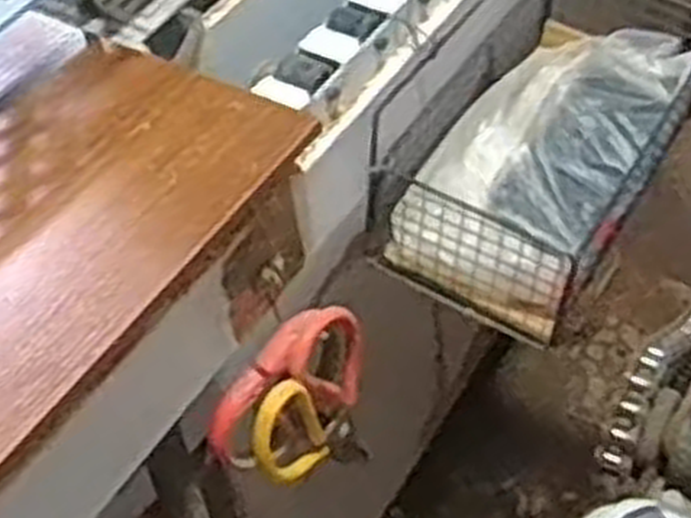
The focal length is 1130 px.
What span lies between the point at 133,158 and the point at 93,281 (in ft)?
0.265

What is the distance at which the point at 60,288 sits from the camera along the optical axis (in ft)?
1.630

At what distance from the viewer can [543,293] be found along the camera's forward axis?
2.187 ft

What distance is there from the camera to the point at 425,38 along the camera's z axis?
2.172ft

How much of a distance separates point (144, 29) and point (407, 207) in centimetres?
17.9

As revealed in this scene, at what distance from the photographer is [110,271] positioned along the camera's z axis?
1.630 feet

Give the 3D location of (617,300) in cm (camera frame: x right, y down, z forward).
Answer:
(41.6, 6.3, 167.5)

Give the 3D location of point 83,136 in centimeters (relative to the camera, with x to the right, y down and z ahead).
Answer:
(-12.8, -6.1, 58.2)

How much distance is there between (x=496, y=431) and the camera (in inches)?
59.85

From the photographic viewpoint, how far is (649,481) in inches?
31.07

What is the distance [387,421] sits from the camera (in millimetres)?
1293

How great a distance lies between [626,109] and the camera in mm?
769

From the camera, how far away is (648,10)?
79.4cm

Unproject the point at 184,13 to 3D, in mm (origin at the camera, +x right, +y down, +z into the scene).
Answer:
(-87, -137, 641)
